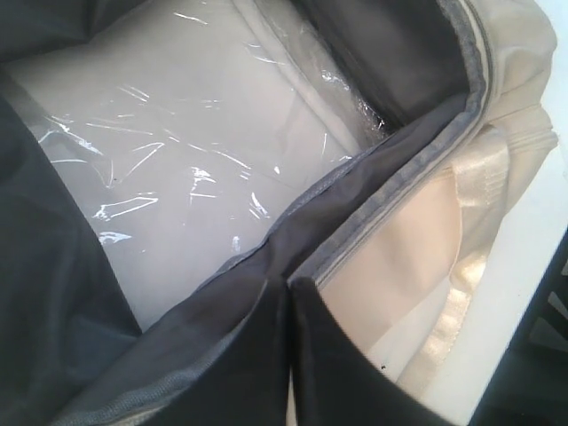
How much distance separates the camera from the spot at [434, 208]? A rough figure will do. 27 centimeters
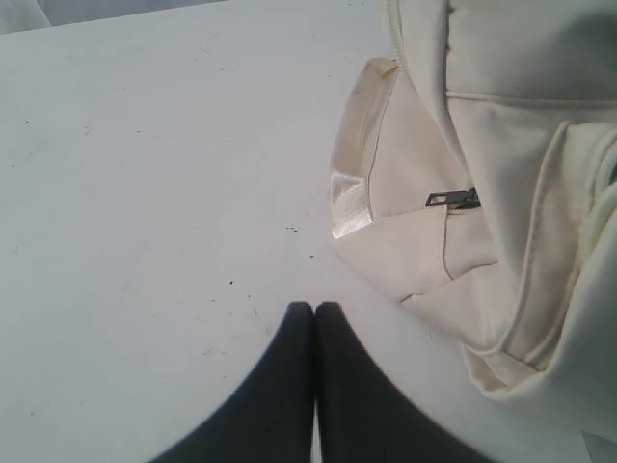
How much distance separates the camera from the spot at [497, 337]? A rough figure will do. 17 centimeters
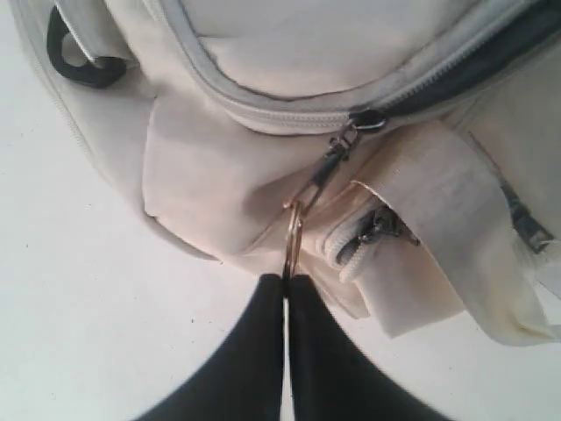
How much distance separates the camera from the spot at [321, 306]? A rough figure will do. 10 centimeters
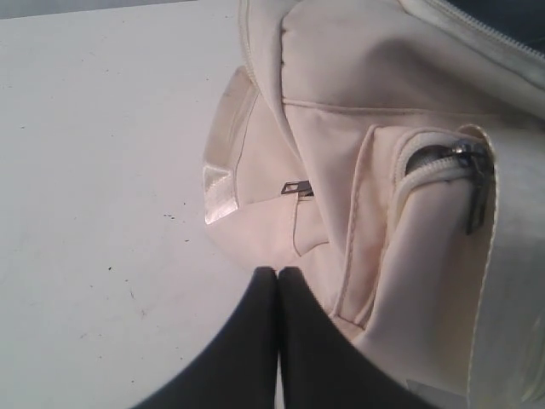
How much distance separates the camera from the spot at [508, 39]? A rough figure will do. 14 centimeters
